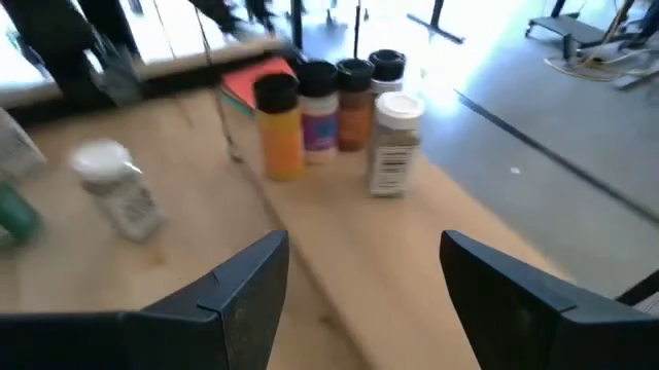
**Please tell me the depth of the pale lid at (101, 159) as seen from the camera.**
approx. 0.306m

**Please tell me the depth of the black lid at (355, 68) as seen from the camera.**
approx. 0.355m

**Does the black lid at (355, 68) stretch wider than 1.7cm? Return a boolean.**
true

